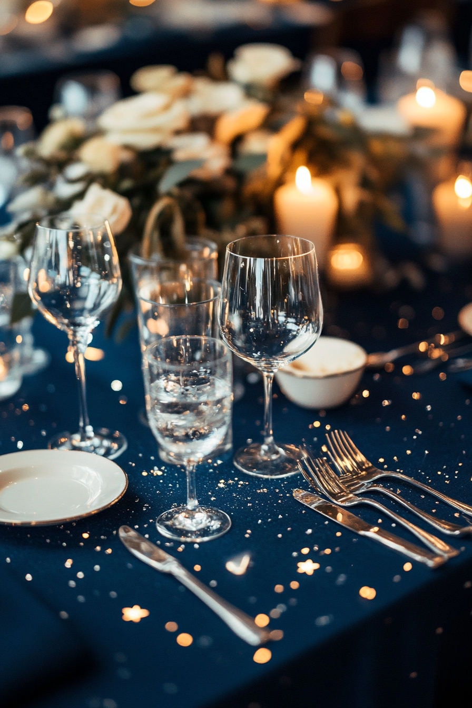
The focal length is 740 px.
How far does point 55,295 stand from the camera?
929 millimetres

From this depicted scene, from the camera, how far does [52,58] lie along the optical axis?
304 centimetres

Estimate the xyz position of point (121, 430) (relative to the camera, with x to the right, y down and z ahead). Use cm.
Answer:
(-16, 10, 102)

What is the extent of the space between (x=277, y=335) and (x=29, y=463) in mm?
328

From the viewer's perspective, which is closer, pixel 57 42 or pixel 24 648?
pixel 24 648

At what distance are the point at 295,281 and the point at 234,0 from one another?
163 inches

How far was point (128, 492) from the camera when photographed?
2.82ft

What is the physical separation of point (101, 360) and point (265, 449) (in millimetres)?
397

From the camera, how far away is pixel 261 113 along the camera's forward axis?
4.49 ft

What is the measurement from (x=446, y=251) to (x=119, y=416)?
912 millimetres

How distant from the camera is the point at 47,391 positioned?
3.75 ft

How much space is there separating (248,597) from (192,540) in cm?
10

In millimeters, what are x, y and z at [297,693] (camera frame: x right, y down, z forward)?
(52, 283, 618)

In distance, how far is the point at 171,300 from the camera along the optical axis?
3.31 feet

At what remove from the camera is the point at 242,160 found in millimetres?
1338

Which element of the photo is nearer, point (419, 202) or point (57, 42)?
point (419, 202)

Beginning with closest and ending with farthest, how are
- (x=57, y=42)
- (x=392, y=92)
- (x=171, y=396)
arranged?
(x=171, y=396)
(x=392, y=92)
(x=57, y=42)

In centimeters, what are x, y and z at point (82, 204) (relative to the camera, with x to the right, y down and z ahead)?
(-22, -22, 108)

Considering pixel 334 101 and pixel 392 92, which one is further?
pixel 392 92

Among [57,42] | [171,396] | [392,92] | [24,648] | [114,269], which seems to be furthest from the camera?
[57,42]

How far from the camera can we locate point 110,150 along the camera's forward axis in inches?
45.8

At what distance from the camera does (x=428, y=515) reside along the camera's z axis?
77 cm

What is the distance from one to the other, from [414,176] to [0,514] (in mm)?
1402
